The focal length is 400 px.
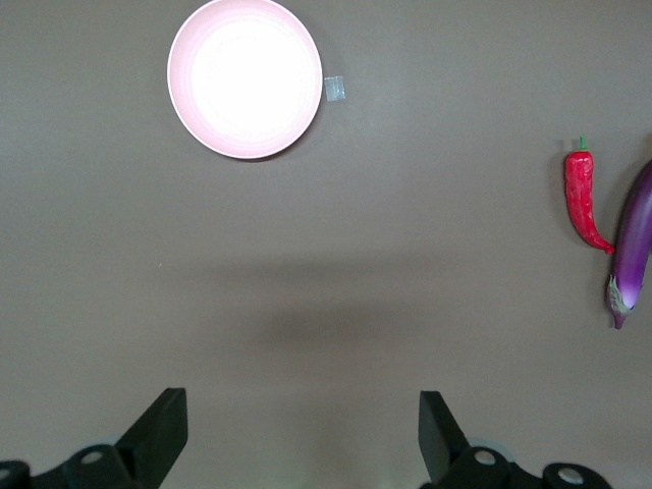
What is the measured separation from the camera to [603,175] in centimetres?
54.3

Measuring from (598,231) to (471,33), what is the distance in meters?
0.328

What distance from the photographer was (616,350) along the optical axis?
1.934 ft

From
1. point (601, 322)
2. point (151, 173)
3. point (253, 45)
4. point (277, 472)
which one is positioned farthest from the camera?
point (277, 472)

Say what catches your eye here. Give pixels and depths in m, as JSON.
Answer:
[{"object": "pink plate", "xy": [245, 75], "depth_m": 0.514}]

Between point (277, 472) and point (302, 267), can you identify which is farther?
point (277, 472)

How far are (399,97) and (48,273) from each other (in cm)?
55.7

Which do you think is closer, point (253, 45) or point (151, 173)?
point (253, 45)

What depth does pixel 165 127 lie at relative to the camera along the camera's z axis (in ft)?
1.742

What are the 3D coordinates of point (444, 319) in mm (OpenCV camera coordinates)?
(170, 104, 580)

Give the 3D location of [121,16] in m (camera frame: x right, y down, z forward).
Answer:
(-0.269, -0.301, 0.506)

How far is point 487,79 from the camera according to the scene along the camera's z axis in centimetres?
51.9

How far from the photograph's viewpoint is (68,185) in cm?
54.6

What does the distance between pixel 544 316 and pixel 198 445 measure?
1.862ft

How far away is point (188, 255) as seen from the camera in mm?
563

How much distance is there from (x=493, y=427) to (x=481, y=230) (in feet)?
1.023

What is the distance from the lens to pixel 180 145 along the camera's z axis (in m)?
0.535

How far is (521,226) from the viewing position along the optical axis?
1.822 feet
